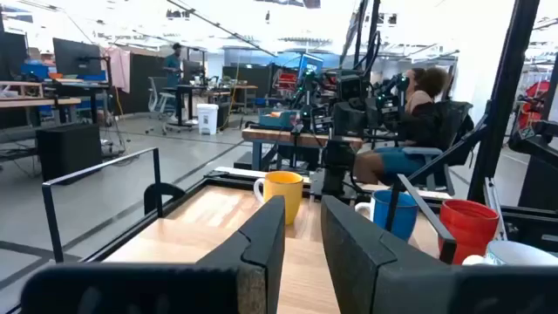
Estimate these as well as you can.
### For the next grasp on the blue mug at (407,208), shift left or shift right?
For the blue mug at (407,208), it's right.

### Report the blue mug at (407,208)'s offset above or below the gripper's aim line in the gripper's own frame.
You'd move 7.7 in down.

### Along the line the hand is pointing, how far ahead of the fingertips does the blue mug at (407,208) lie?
That'd be 13.5 in.

